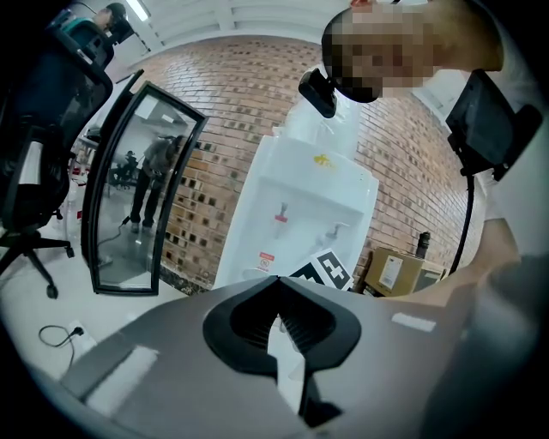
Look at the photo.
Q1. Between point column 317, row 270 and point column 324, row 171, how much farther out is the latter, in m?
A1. 0.11 m

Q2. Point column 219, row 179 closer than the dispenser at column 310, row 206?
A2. no

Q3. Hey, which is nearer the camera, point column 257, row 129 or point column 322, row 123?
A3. point column 322, row 123

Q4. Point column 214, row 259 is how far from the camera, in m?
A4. 0.67 m

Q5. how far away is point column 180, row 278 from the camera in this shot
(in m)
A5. 0.67 m

